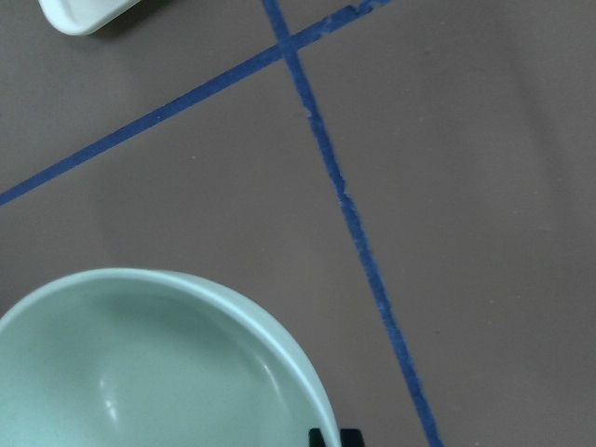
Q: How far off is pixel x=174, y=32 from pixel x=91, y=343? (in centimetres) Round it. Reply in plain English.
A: The distance of pixel x=91, y=343 from pixel x=174, y=32 is about 23 centimeters.
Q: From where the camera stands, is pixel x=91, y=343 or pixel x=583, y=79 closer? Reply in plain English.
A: In the depth comparison of pixel x=91, y=343 and pixel x=583, y=79, the closer one is pixel x=91, y=343.
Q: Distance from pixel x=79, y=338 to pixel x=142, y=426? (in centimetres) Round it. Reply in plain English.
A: Pixel x=142, y=426 and pixel x=79, y=338 are 5 centimeters apart.
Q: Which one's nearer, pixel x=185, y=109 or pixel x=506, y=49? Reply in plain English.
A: Of pixel x=185, y=109 and pixel x=506, y=49, the camera is closer to pixel x=506, y=49.
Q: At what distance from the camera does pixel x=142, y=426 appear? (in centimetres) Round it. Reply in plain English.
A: In this image, the depth of pixel x=142, y=426 is roughly 19 centimeters.
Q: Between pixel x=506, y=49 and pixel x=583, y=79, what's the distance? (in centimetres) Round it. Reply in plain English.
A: A straight line from pixel x=506, y=49 to pixel x=583, y=79 would be 4 centimeters long.
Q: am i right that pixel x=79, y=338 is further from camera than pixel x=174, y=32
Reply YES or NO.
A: NO
